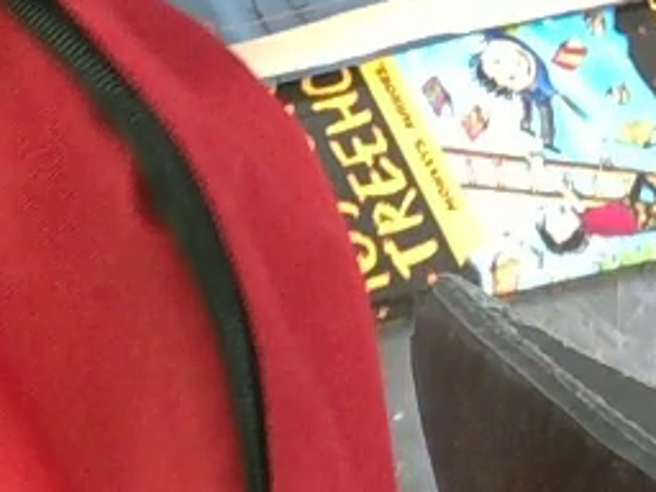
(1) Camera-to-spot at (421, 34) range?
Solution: 35.4 cm
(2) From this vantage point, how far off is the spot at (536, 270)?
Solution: 34.9 cm
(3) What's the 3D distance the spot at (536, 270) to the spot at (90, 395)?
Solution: 17.3 cm
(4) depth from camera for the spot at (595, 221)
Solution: 36.0 cm
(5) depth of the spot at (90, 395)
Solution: 21.5 cm
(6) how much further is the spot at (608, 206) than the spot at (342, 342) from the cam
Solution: 12.3 cm
